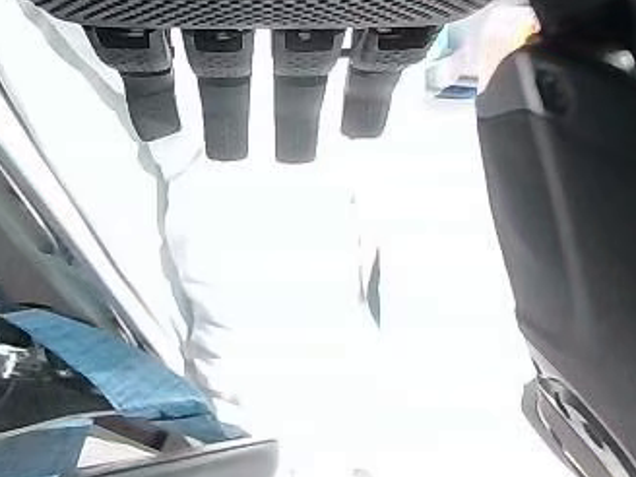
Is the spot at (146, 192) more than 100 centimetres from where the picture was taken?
no
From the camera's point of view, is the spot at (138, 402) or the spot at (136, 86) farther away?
the spot at (138, 402)
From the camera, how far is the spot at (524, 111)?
approx. 6.7 centimetres
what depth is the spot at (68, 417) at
approx. 52.5 centimetres
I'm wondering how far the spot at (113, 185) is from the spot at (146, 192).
approx. 3.6 centimetres
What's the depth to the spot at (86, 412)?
approx. 54.1 centimetres
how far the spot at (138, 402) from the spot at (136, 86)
approx. 49.4 centimetres
